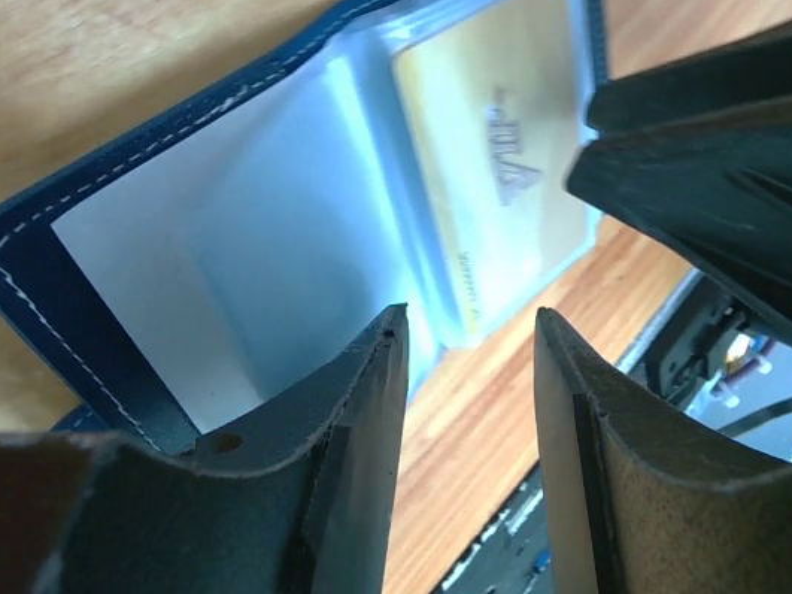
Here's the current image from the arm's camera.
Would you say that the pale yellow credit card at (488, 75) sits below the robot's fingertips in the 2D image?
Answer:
No.
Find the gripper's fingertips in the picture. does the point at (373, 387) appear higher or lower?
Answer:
Lower.
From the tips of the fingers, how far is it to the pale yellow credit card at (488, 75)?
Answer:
About 0.057 m.
